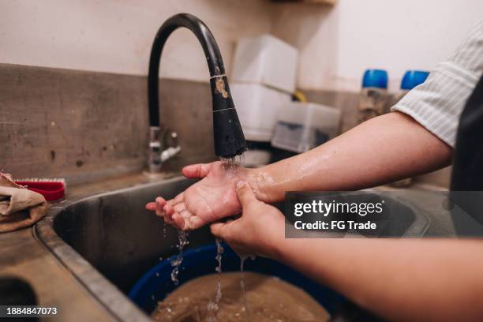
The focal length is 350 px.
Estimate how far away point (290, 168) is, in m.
0.60
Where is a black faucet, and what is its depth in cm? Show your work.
Location: (219, 91)
Edges: (173, 16), (219, 155)
Size in the image = √((219 - 173)² + (155 - 16)²) = 146 px
Physical size ≈ 22.8 cm
Distance from the camera = focal length · physical size / size in the image = 350 · 22.8 / 146 = 54.7 cm
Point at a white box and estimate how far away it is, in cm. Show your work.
Location: (305, 125)
Edges: (273, 134), (340, 116)
Size in the image = √((340 - 273)² + (134 - 116)²) = 69 px
Physical size ≈ 17.5 cm
Distance from the camera = focal length · physical size / size in the image = 350 · 17.5 / 69 = 88.8 cm
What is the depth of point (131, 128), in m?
0.78
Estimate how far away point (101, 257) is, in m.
0.64
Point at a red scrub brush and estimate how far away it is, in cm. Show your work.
Location: (45, 187)
Edges: (14, 181), (65, 191)
Size in the image = √((65 - 14)² + (191 - 181)²) = 52 px
Physical size ≈ 8.7 cm
Distance from the camera = focal length · physical size / size in the image = 350 · 8.7 / 52 = 58.6 cm
